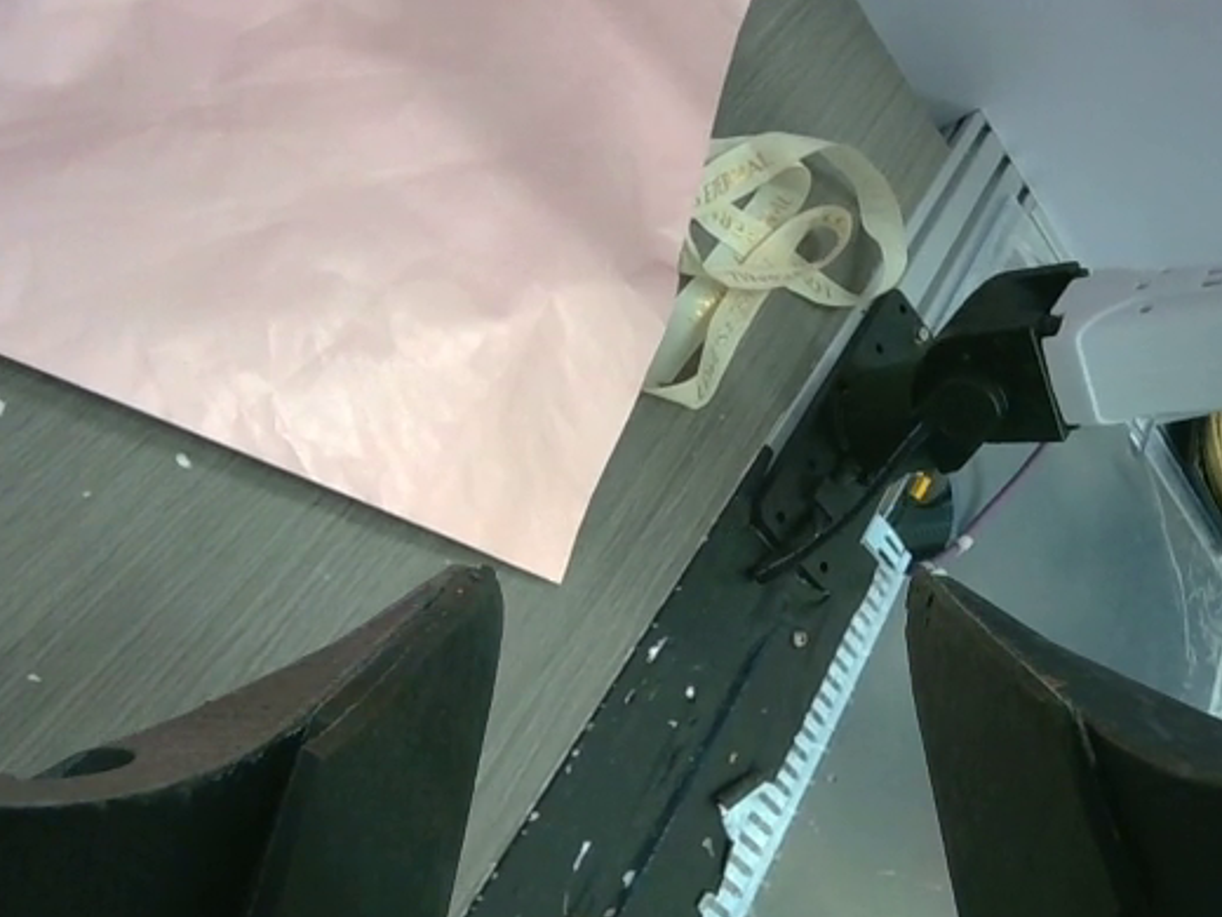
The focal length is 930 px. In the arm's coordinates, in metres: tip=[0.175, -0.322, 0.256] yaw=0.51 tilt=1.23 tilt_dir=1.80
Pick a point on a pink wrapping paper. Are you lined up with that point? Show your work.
Pink wrapping paper: at (334, 175)
Spot straight below the gripper: (289, 655)
Offset right in the image ≈ -0.006 m, ignoring height (the point only appears right of the landing spot because of the viewpoint)
Offset up in the image ≈ 0.188 m
Image right, in the arm's axes = (cos(yaw), sin(yaw)) = (cos(0.51), sin(0.51)) = (0.873, 0.488)
Image up, in the arm's axes = (-sin(yaw), cos(yaw)) = (-0.488, 0.873)
Move = offset right × image right + offset up × image up = -0.006 × (0.873, 0.488) + 0.188 × (-0.488, 0.873) = (-0.097, 0.161) m
New position = tip + move = (0.175, -0.322) + (-0.097, 0.161) = (0.078, -0.161) m
Distance to move = √((-0.097)² + 0.161²) = 0.188 m
Lined up (within 0.02 m)? 0.188 ≥ 0.02, so no
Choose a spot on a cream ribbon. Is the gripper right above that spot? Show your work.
Cream ribbon: at (757, 184)
Spot straight below the gripper: (289, 655)
Offset right in the image ≈ 0.216 m
Offset up in the image ≈ 0.268 m
Image right, in the arm's axes = (cos(yaw), sin(yaw)) = (cos(0.51), sin(0.51)) = (0.873, 0.488)
Image up, in the arm's axes = (-sin(yaw), cos(yaw)) = (-0.488, 0.873)
Move = offset right × image right + offset up × image up = 0.216 × (0.873, 0.488) + 0.268 × (-0.488, 0.873) = (0.058, 0.339) m
New position = tip + move = (0.175, -0.322) + (0.058, 0.339) = (0.233, 0.017) m
Distance to move = √(0.058² + 0.339²) = 0.344 m
Lined up (within 0.02 m)? 0.344 ≥ 0.02, so no
